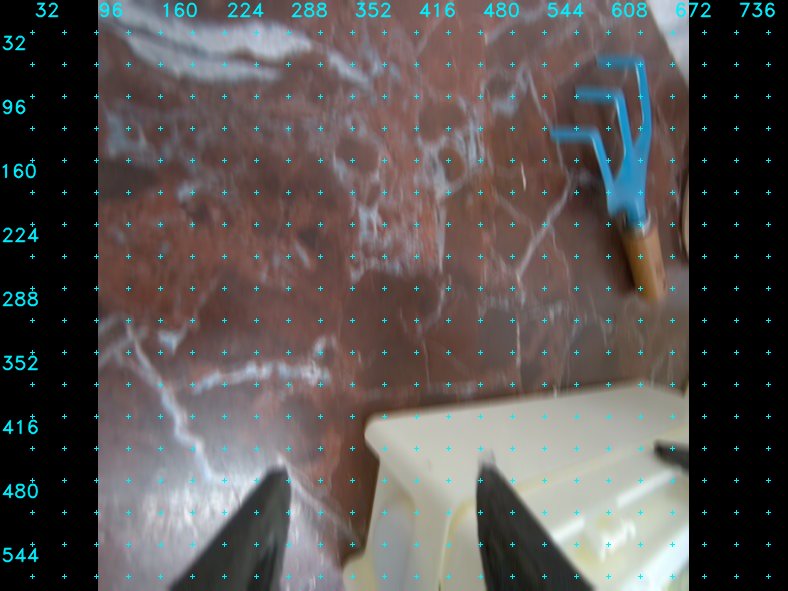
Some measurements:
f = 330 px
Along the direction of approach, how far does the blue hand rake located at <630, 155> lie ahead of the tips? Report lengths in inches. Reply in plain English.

The blue hand rake located at <630, 155>: 7.1 in.

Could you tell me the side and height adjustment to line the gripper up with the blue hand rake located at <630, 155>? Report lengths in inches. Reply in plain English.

6.6 in to the right and 2.6 in up in the end effector's frame.

